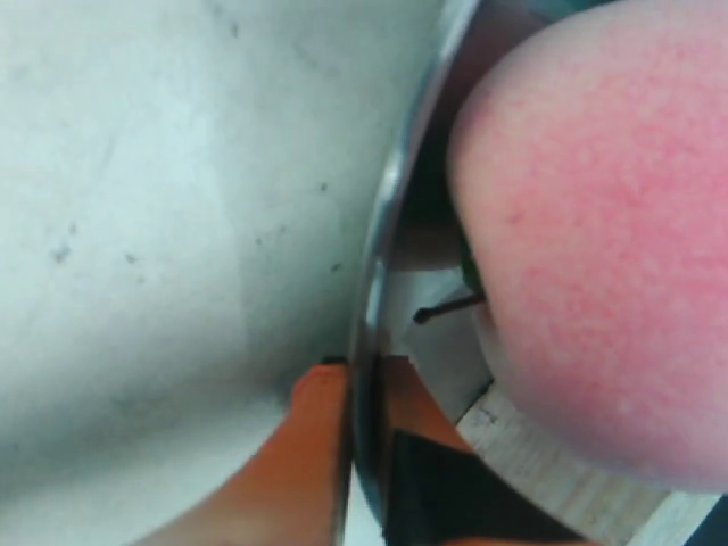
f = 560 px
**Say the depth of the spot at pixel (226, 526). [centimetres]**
Roughly 6.1 centimetres.

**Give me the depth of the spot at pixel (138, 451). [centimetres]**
Roughly 10.7 centimetres.

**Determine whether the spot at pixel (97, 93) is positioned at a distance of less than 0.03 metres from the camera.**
No.

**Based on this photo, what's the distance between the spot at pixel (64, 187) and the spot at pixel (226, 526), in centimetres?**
Roughly 5.6 centimetres.

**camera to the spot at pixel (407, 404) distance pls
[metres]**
Roughly 0.093 metres.

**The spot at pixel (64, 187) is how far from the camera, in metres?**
Roughly 0.086 metres.

